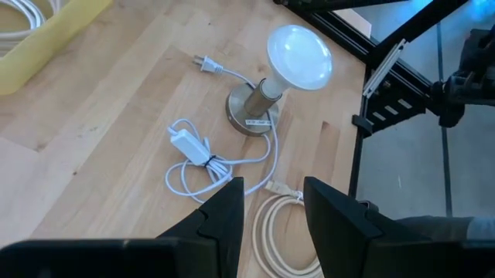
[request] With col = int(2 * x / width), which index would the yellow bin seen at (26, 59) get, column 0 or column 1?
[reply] column 0
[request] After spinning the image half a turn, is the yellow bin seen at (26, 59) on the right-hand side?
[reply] yes
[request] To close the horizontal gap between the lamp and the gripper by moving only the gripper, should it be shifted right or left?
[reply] right
